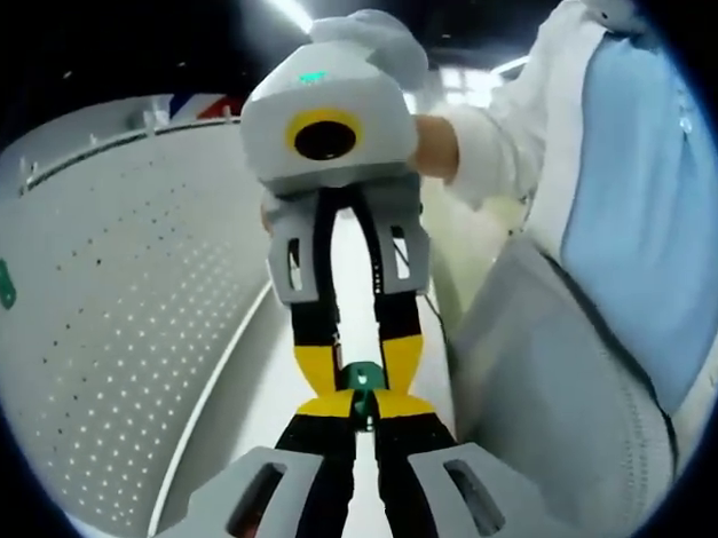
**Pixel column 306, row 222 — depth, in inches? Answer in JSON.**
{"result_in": 4.8}

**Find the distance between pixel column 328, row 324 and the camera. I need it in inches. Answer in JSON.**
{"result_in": 4.6}

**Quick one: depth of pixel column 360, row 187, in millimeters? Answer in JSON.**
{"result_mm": 123}

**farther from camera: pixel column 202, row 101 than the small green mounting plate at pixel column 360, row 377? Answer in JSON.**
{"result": true}

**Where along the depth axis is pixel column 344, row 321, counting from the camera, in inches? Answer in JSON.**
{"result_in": 15.9}

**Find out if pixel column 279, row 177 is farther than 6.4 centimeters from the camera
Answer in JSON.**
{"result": true}

